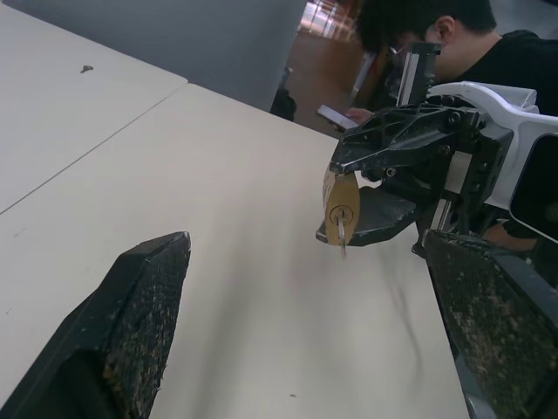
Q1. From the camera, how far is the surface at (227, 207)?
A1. About 34.1 cm.

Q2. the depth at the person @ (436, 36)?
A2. About 73.3 cm.

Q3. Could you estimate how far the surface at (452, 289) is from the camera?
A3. About 8.6 cm.

